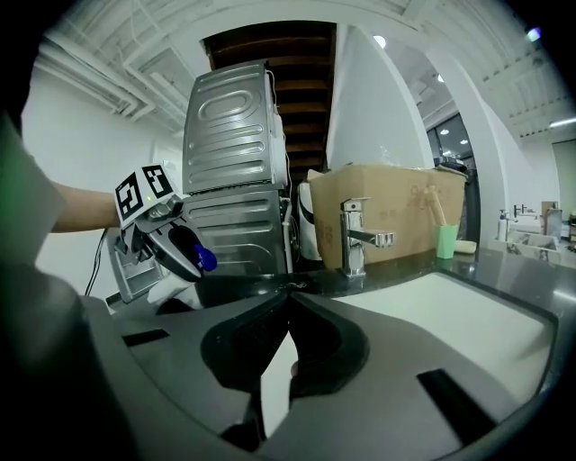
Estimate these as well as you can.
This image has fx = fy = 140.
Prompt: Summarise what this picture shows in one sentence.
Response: A wide-angle wrist view shows dark gripper jaws over a sink area, with a faucet, a cardboard box, stacked metal appliances and another hand-held gripper with square markers nearby.

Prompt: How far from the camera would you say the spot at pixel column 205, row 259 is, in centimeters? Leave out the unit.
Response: 19.9

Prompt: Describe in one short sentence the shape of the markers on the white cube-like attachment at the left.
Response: The markers are square.

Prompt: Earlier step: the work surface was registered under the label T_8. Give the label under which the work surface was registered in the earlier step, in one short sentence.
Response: The work surface was registered as T_8.

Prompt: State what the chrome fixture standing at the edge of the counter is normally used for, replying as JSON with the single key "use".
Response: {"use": "dispensing water into a sink"}

